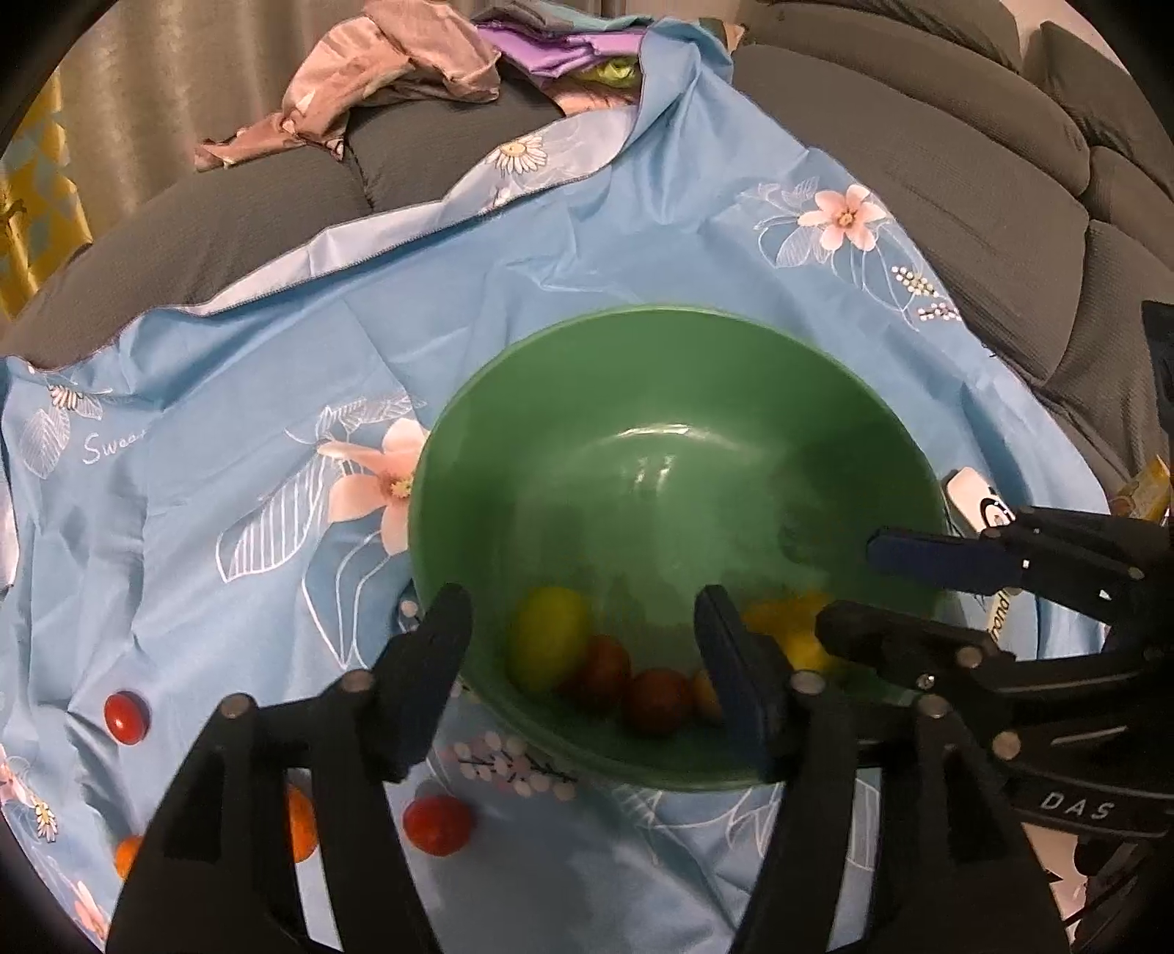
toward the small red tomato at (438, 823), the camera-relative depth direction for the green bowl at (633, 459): closer
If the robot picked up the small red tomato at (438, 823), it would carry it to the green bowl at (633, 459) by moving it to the right in the frame.
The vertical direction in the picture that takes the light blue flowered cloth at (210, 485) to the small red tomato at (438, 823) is down.
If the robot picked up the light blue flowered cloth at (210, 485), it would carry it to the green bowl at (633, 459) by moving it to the right in the frame.
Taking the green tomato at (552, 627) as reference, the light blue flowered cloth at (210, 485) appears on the left side in the photo.
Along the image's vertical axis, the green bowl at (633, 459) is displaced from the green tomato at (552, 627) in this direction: up.
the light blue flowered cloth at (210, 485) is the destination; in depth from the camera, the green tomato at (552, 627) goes farther
